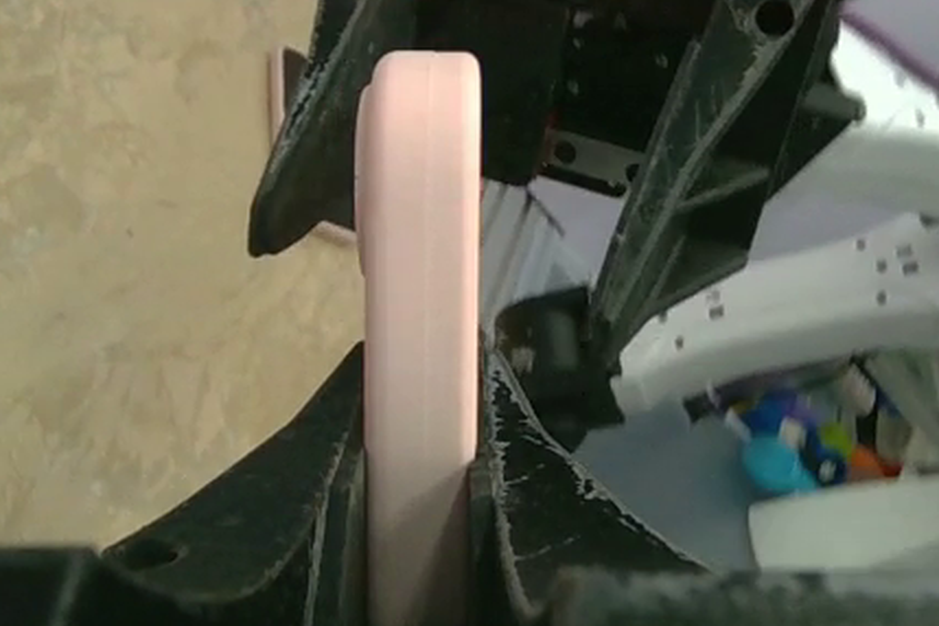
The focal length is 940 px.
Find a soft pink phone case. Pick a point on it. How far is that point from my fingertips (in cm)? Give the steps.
Where the fingertips would meet: at (429, 362), depth ~ 14.8 cm
Soft pink phone case: at (416, 117), depth ~ 9.6 cm
Ahead = object depth - fingertip depth = 9.6 - 14.8 = -5.2 cm
Right of the fingertips ~ 0.1 cm
Down from the fingertips ~ -3.3 cm
Distance = sqrt(ahead**2 + right**2 + down**2) = sqrt((-5.2)**2 + 0.1**2 + (-3.3)**2) = 6.2 cm
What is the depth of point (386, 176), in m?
0.096
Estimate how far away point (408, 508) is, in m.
0.096
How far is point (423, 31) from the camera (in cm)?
24.0
